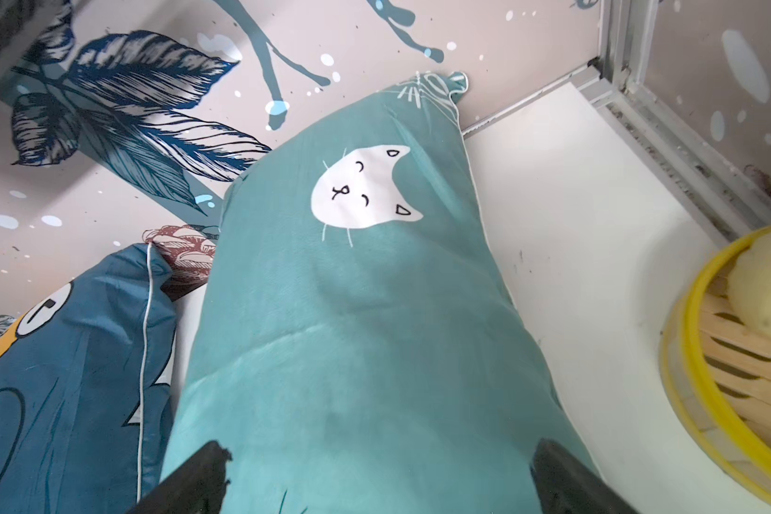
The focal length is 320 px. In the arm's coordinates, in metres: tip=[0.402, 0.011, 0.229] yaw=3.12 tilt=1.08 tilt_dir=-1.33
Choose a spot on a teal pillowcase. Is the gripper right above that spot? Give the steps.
Teal pillowcase: pixel (370, 387)
Spot straight below the gripper: (435, 467)
Error right in the image ~ -0.030 m
Error up in the image ~ 0.033 m
Image right, in the arm's axes = (cos(yaw), sin(yaw)) = (cos(3.12), sin(3.12)) = (-1.000, 0.022)
Image up, in the arm's axes = (-sin(yaw), cos(yaw)) = (-0.022, -1.000)
Move = error right * image right + error up * image up = -0.030 * (-1.000, 0.022) + 0.033 * (-0.022, -1.000) = (0.029, -0.034) m
Goal = tip + move = (0.402, 0.011) + (0.029, -0.034) = (0.431, -0.023) m
Length of the move = sqrt(0.029**2 + (-0.034)**2) = 0.045 m
Lined up (within 0.02 m)? 0.045 >= 0.02, so no
